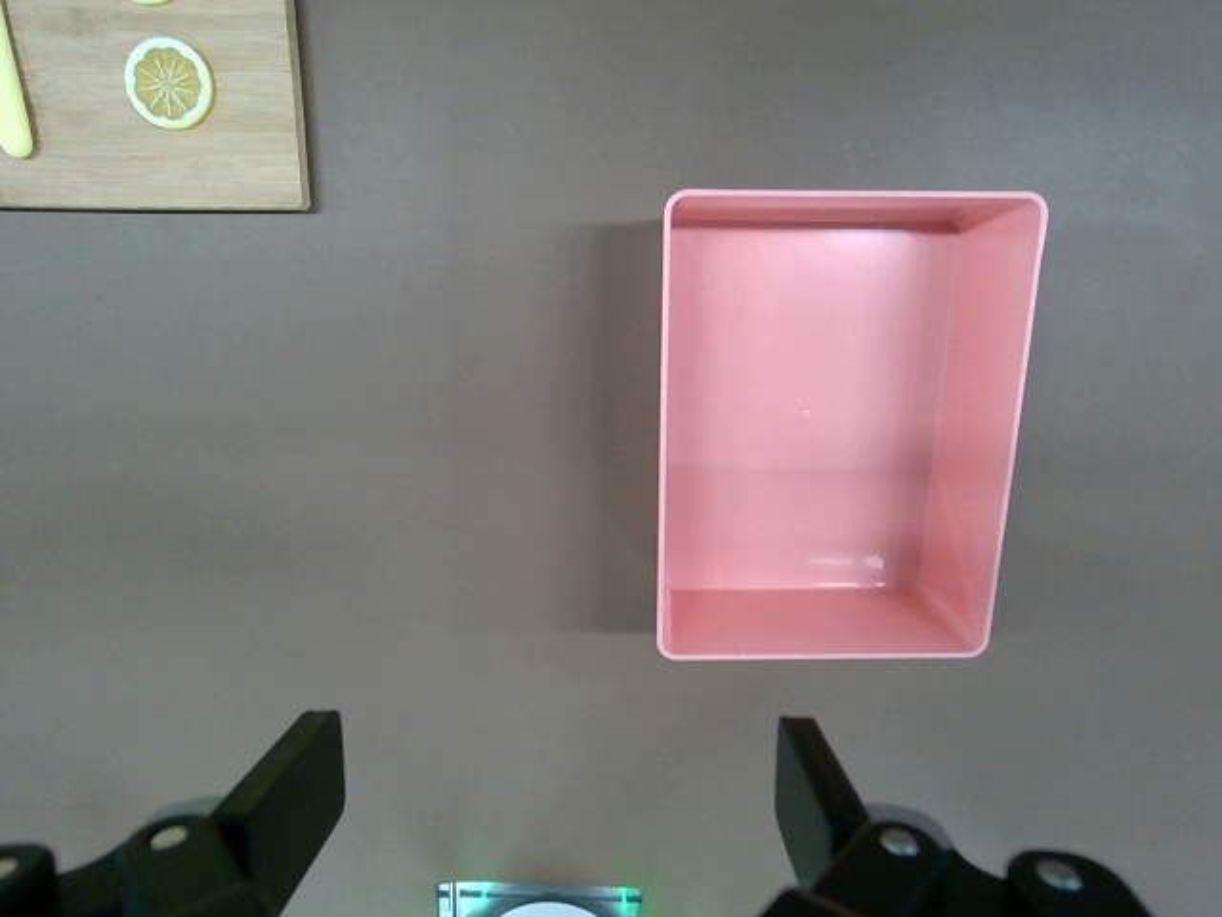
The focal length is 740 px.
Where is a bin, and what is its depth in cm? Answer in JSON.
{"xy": [850, 199], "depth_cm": 47.4}
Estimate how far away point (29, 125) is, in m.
0.514
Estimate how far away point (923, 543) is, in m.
0.612
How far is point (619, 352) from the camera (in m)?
0.574
